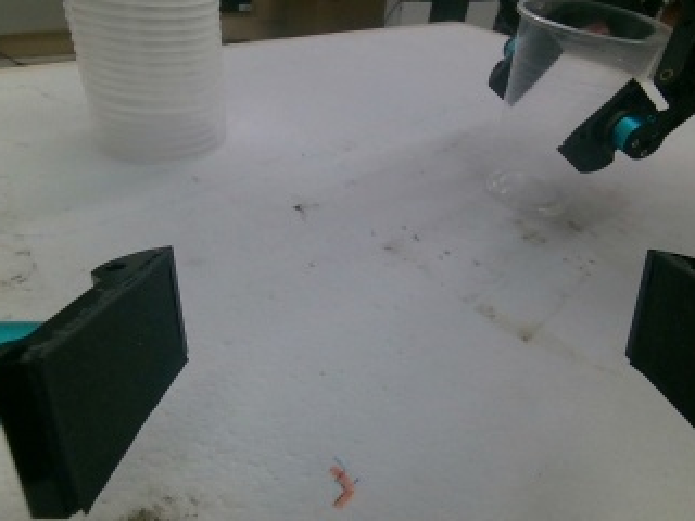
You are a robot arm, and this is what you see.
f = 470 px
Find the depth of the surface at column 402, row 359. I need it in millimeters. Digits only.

165

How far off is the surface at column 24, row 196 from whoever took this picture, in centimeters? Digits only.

21.9

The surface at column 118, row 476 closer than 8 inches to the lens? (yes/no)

yes

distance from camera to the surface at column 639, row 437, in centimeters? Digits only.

14.9

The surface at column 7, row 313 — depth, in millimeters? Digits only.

164

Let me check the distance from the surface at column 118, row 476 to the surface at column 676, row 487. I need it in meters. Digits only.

0.160

